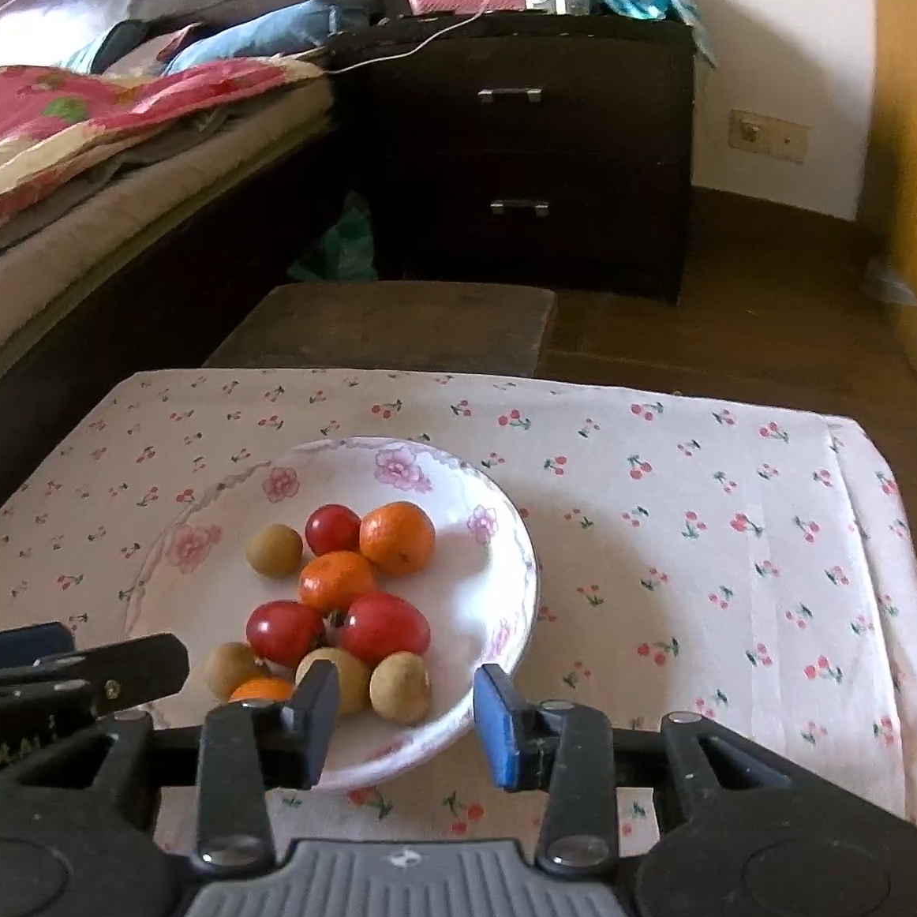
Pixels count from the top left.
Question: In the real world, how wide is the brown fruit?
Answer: 2.4 cm

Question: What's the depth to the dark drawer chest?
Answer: 75.6 cm

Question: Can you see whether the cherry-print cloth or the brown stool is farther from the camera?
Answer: The brown stool

